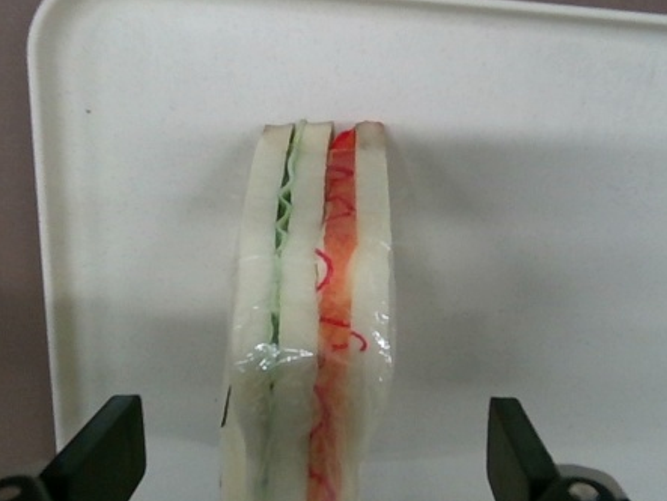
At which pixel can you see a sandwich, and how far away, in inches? <312, 346>, 5.9 inches
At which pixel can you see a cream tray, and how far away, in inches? <601, 227>, 9.4 inches
